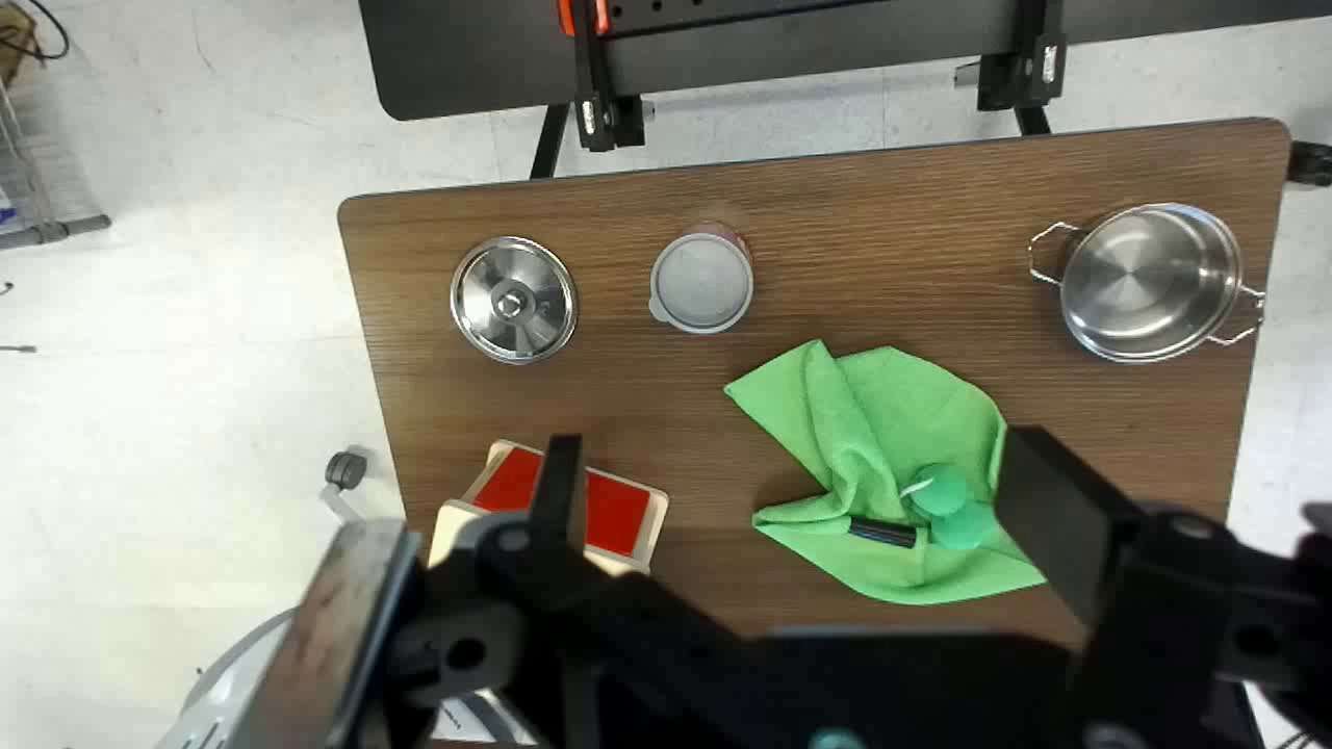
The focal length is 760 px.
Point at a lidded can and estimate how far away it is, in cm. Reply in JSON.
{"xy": [701, 281], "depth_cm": 50.9}
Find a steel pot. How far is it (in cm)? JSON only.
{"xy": [1149, 281], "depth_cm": 49.7}
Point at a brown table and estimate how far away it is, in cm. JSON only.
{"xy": [886, 228], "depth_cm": 52.5}
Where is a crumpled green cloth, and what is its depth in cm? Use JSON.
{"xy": [905, 406], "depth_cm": 56.5}
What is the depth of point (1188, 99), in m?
1.072
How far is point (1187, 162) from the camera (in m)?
0.481
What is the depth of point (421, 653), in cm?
9.8
